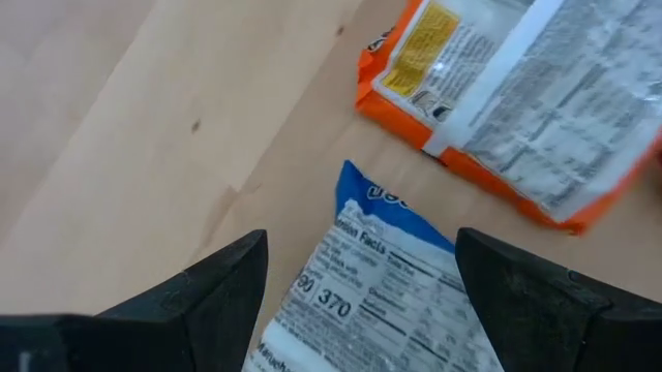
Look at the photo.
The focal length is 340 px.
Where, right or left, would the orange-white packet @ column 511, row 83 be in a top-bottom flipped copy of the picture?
Right
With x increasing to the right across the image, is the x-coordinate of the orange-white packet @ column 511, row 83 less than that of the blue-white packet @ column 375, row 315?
No
